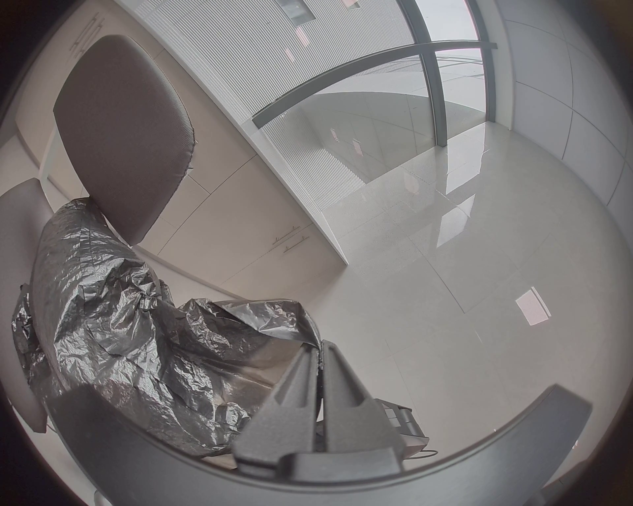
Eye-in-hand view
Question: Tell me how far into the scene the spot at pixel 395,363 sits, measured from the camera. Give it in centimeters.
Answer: ~67.0 cm

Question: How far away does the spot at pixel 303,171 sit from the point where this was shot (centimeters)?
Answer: ~102.4 cm

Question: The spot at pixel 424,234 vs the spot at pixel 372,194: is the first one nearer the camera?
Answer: Yes

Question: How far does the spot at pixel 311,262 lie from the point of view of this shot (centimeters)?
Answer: ~97.2 cm

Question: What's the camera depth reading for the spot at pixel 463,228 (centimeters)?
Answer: ~80.0 cm

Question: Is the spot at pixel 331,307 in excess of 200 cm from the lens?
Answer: No

